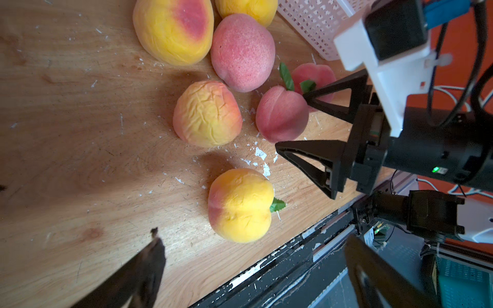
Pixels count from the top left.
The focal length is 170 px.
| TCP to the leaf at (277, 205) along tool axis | 9.9 centimetres |
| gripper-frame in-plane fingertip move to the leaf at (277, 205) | 3.5 centimetres right, 6.8 centimetres down |
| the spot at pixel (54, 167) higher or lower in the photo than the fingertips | higher |
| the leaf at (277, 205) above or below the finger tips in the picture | above |
